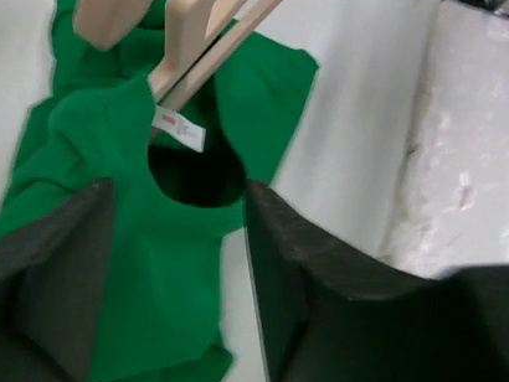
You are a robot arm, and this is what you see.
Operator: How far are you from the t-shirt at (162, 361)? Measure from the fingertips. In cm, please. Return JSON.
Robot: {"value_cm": 21.0}
